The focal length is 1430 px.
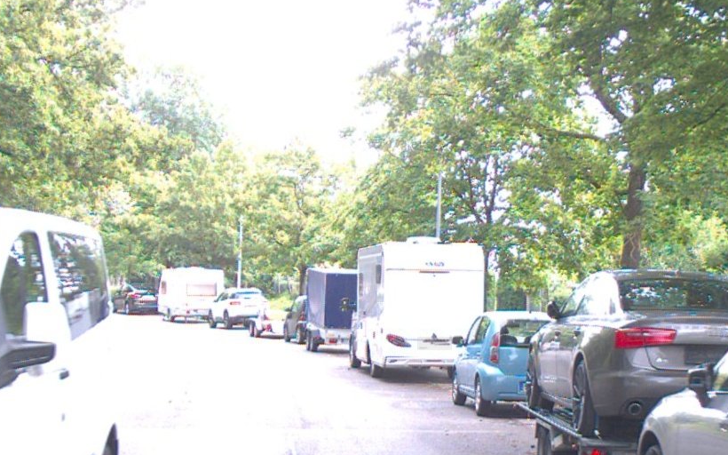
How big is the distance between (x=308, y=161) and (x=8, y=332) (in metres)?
56.9

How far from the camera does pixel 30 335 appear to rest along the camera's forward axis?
21.2ft

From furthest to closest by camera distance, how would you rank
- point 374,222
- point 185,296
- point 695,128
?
point 185,296
point 374,222
point 695,128

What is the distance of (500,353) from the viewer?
21.2 metres

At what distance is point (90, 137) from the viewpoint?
26511 mm

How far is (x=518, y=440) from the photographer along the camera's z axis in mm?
17240

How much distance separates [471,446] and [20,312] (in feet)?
34.4

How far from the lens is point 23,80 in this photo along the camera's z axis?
2311 cm

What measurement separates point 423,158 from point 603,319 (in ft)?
81.2

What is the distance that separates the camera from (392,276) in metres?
29.9

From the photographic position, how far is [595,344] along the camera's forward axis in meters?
11.5

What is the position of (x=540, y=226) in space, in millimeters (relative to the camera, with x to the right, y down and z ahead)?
(4917, -36, 39860)

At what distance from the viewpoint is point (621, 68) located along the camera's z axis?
17980 mm

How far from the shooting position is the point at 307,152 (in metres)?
63.2

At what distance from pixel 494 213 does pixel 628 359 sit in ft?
105

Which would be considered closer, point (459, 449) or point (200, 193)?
point (459, 449)

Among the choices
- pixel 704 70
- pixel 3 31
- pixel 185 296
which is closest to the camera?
pixel 704 70

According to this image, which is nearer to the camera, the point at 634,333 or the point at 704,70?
the point at 634,333

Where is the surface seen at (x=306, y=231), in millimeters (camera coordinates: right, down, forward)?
(-2303, 164, 58167)

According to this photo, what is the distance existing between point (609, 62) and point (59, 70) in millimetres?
12896

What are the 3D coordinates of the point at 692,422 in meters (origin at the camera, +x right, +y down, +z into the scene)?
(1.91, 1.08, 8.23)

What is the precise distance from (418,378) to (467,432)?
13040mm
